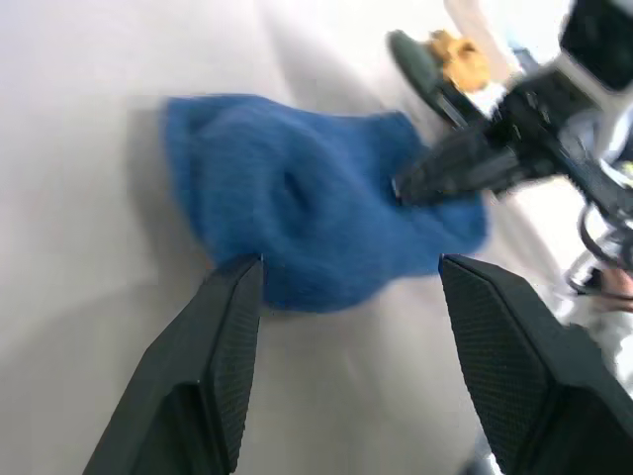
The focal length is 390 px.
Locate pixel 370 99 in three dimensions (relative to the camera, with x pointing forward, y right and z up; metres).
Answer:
(0.241, 0.032, 0.087)

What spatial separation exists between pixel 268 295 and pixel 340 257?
25 millimetres

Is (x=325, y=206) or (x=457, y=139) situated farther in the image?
(x=457, y=139)

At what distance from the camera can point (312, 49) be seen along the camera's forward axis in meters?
0.217

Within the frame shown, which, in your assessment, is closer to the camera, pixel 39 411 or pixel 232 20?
pixel 39 411

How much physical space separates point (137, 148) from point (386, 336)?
0.112 metres

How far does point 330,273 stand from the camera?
118mm

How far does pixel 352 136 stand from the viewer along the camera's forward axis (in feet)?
0.574

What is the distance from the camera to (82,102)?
4.38 inches

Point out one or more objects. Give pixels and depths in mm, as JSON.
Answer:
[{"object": "sock", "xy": [316, 198], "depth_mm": 119}]

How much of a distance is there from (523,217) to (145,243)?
336 mm

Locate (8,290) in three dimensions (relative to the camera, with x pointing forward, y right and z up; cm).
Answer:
(8.3, -6.8, -1.1)

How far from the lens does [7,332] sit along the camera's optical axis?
0.080 m

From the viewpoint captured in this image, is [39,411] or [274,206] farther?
[274,206]

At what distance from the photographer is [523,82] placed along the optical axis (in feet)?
0.623

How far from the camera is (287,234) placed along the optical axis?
4.52 inches

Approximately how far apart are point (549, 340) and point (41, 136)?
0.125 m

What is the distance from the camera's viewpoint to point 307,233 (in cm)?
11.6
